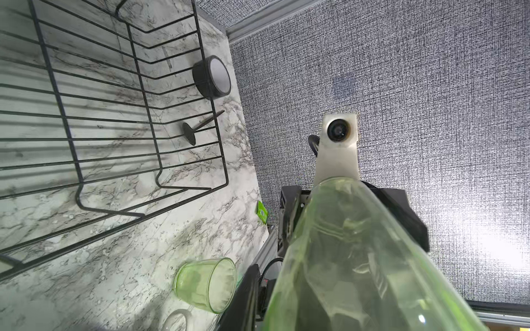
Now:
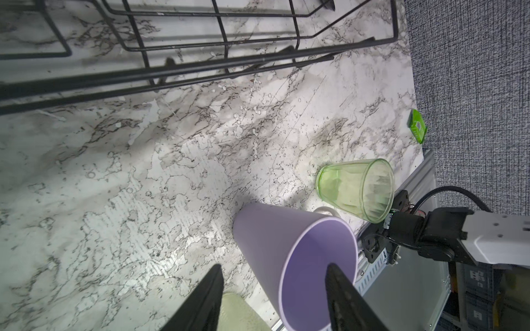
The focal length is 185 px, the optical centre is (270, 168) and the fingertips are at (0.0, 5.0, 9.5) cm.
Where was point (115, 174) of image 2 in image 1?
out of view
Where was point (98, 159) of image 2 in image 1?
out of view
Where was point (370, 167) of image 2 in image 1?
[215, 267]
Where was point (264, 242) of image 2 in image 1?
out of view
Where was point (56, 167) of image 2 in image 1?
out of view
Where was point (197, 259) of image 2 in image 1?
out of view
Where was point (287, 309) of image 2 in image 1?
out of view
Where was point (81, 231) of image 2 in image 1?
out of view
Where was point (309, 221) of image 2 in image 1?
out of view
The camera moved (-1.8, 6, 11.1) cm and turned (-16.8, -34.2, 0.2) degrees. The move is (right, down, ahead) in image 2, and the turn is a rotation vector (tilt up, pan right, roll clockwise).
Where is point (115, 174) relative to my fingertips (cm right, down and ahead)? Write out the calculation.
In image 1: out of view, so can't triangulate
Estimated depth ≈ 17.0 cm
Right of the camera = (x - centre x) × depth / focal length = (115 - 270) × 17.0 / 185 = -14.2 cm
Down from the camera = (y - centre y) × depth / focal length = (174 - 168) × 17.0 / 185 = 0.6 cm
From the fingertips = (right, down, depth) - fingertips = (-14.2, 0.6, 17.0) - (0.0, 5.0, 9.5) = (-14.2, -4.4, 7.5) cm
If I closed now, would that point be between the fingertips? no
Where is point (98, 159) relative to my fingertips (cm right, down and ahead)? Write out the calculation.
In image 1: out of view, so can't triangulate
Estimated depth ≈ 16.4 cm
Right of the camera = (x - centre x) × depth / focal length = (98 - 270) × 16.4 / 185 = -15.2 cm
Down from the camera = (y - centre y) × depth / focal length = (159 - 168) × 16.4 / 185 = -0.8 cm
From the fingertips = (right, down, depth) - fingertips = (-15.2, -0.8, 16.4) - (0.0, 5.0, 9.5) = (-15.2, -5.8, 6.9) cm
If I closed now, would that point be between the fingertips? no
